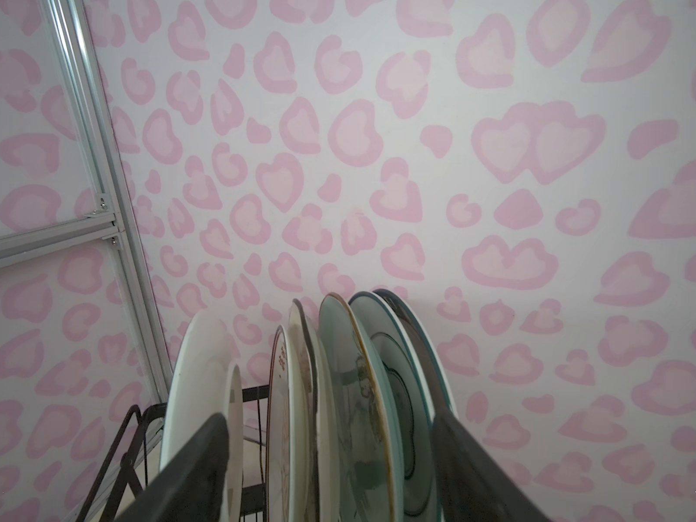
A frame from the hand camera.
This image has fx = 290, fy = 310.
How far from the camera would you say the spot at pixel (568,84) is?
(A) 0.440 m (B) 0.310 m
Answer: B
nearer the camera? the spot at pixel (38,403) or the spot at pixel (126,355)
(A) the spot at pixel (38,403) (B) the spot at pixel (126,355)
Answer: A
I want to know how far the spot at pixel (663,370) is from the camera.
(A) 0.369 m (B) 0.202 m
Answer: A
